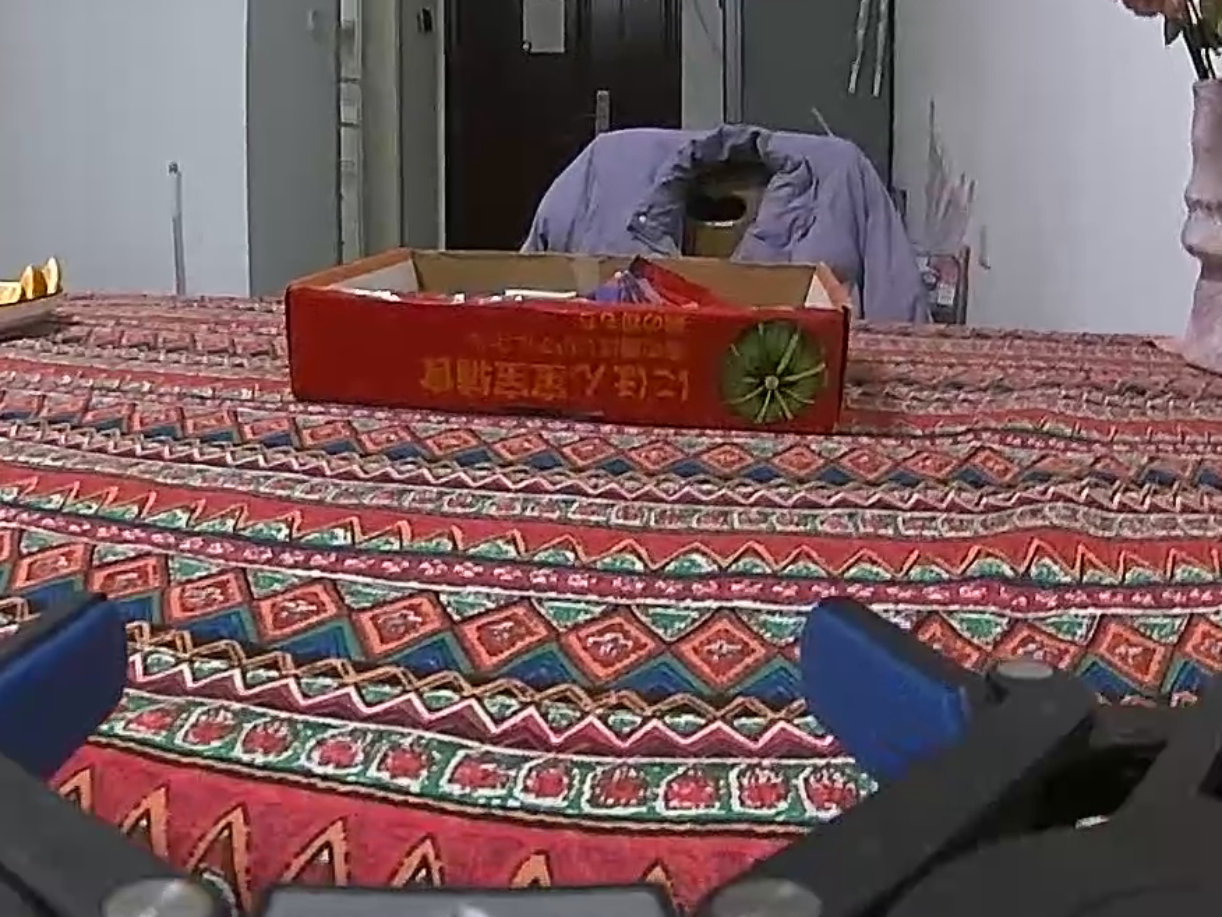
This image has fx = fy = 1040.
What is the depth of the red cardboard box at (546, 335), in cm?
59.2
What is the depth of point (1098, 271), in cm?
131.6
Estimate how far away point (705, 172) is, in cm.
150.2
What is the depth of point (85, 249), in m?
3.241
